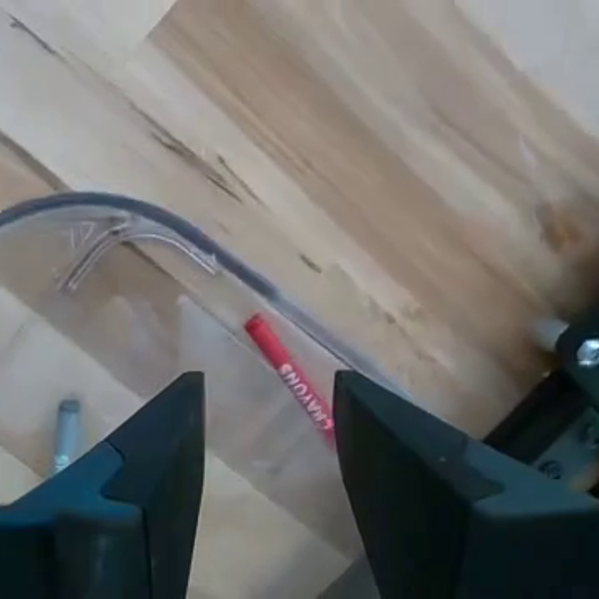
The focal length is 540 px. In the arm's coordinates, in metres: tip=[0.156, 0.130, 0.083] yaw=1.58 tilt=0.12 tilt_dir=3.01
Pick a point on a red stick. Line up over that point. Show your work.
Red stick: pixel (311, 401)
Going straight down, the gripper lands at: (248, 287)
Offset right in the picture: about 0.026 m
Offset up in the picture: about -0.047 m
Picture right, in the arm's axes = (cos(yaw), sin(yaw)) = (cos(1.58), sin(1.58)) = (-0.009, 1.000)
Picture up, in the arm's axes = (-sin(yaw), cos(yaw)) = (-1.000, -0.009)
Move = offset right * picture right + offset up * picture up = 0.026 * (-0.009, 1.000) + (-0.047) * (-1.000, -0.009) = (0.047, 0.026) m
New position = tip + move = (0.156, 0.130) + (0.047, 0.026) = (0.203, 0.156) m
Length of the move = sqrt(0.047^2 + 0.026^2) = 0.054 m
Lined up already (within 0.02 m)? 0.054 >= 0.02, so no
